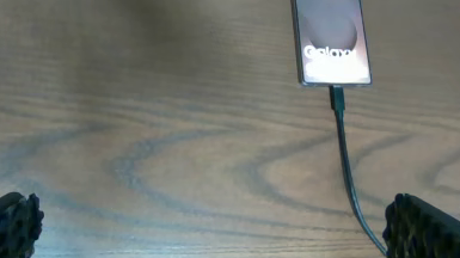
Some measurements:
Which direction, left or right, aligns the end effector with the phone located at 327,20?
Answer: Right
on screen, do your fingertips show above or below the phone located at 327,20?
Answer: Below
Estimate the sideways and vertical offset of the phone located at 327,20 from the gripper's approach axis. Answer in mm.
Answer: Right 119 mm / down 51 mm
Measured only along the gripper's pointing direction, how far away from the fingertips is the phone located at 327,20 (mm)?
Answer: 321 mm
